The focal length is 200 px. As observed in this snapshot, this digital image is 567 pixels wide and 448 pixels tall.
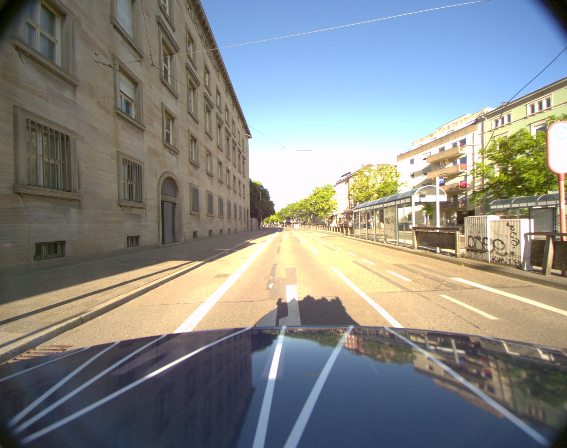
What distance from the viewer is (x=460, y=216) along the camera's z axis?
113ft

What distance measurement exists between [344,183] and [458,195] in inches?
1393

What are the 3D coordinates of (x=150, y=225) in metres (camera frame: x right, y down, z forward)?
(-7.40, -0.06, 11.02)

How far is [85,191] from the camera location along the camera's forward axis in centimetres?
746

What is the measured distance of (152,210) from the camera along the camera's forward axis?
11153mm

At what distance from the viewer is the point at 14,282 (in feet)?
17.8

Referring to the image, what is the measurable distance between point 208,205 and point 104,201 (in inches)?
431

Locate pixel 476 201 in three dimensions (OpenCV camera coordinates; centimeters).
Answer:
(2298, -298, 2380)

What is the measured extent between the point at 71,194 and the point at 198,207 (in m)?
9.84

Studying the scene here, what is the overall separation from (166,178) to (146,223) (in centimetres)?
353

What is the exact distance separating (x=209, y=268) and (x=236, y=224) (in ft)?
73.8

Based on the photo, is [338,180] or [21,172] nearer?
[21,172]

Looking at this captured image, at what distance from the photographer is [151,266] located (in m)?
7.65

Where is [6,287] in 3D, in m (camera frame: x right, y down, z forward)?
(-6.96, 1.53, 4.99)

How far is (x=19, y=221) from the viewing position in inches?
220

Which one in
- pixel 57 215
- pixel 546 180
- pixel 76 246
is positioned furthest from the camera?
pixel 546 180

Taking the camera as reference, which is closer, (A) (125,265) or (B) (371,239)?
(A) (125,265)

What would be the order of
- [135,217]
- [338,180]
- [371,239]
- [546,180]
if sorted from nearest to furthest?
[135,217], [371,239], [546,180], [338,180]

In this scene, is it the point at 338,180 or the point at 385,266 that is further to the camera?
the point at 338,180

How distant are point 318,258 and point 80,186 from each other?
9661mm

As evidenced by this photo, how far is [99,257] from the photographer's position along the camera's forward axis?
25.9 ft

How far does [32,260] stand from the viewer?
5873 millimetres

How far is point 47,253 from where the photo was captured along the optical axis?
643 cm
